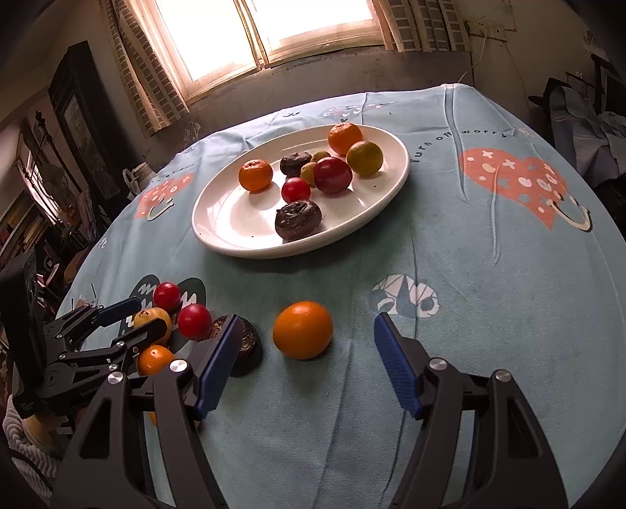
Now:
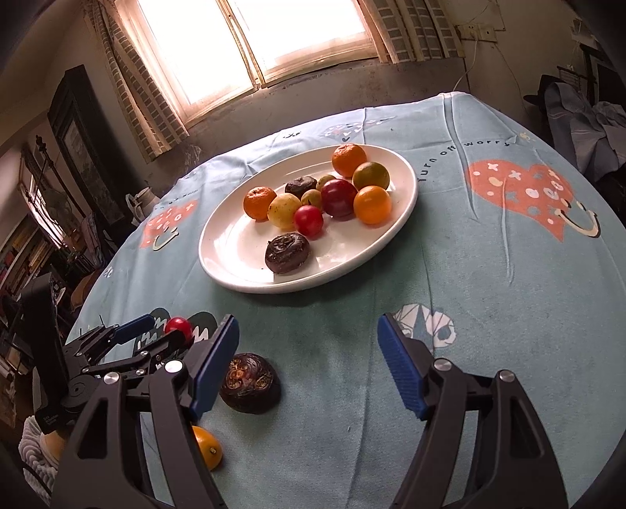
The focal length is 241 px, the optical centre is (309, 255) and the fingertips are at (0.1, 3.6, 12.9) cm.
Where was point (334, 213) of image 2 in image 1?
[325, 189]
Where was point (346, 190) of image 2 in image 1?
[339, 167]
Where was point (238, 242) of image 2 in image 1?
[231, 212]
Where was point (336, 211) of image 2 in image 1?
[328, 187]
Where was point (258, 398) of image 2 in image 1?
[239, 358]
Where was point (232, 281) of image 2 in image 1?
[223, 246]
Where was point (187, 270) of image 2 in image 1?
[180, 238]
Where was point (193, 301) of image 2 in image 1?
[184, 268]
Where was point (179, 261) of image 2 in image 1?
[172, 230]
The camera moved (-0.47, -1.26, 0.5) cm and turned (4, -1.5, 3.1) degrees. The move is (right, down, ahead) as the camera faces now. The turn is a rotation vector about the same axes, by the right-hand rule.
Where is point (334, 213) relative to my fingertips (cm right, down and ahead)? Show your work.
Match in image 1: (325, 189)
Lens distortion: too large to triangulate
Estimated depth ~ 23.2 cm
Right of the camera = (x - centre x) * depth / focal length = (334 - 309) * 23.2 / 241 = 2.4 cm
Down from the camera = (y - centre y) * depth / focal length = (213 - 255) * 23.2 / 241 = -4.0 cm
From the fingertips = (right, down, depth) - fingertips = (2.4, -4.0, 23.2) - (0.1, 3.6, 12.9) = (2.3, -7.6, 10.3) cm
If I closed now, would that point be between the fingertips? no
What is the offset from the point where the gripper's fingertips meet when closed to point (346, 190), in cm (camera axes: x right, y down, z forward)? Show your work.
Match in image 1: (339, 167)
Lens distortion: small
Corrected for the turn = (339, 167) rotated by (-4, 1.5, -3.1) degrees = (340, 184)
Shift in x = 340 - 346 = -6 px, too small to triangulate
Estimated depth ~ 22.4 cm
Right of the camera ~ 3.5 cm
Down from the camera ~ -6.3 cm
From the fingertips = (right, down, depth) - fingertips = (3.5, -6.3, 22.4) - (0.1, 3.6, 12.9) = (3.4, -9.9, 9.5) cm
If I closed now, would that point be between the fingertips? no
